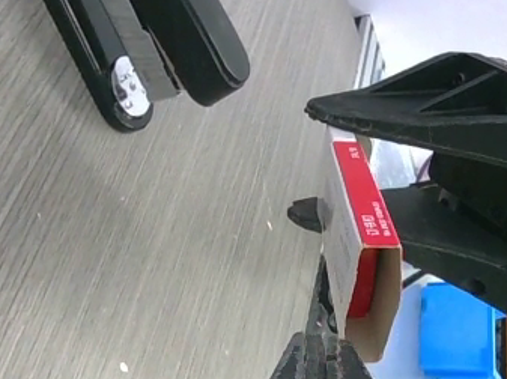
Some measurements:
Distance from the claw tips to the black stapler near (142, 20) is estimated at 179 mm.
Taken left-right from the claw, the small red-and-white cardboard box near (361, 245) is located 10 mm to the right.
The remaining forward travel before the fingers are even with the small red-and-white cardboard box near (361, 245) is 16 mm.
